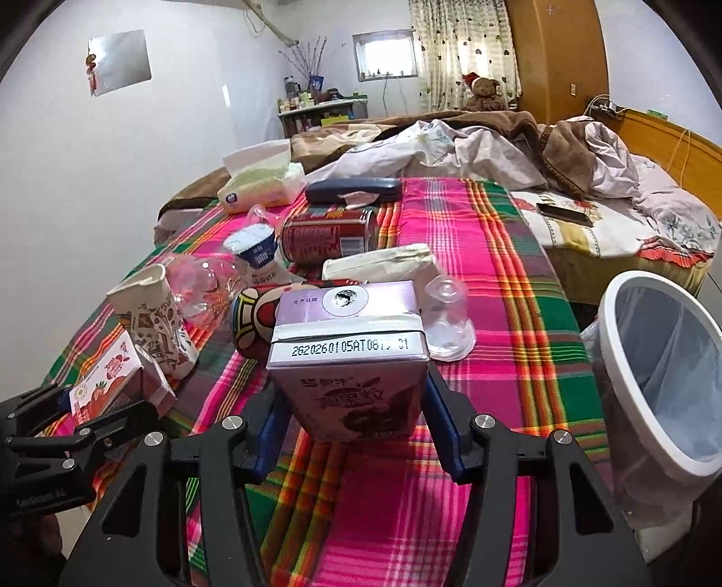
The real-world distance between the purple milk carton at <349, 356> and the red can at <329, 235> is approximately 7 inches.
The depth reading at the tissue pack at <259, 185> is 16 inches.
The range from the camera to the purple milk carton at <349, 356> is 3 inches.
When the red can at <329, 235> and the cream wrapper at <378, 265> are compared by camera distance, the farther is the red can.
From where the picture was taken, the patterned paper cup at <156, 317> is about 6 inches away.
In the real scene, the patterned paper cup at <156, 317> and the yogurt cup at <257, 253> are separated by 4 inches, point to point.
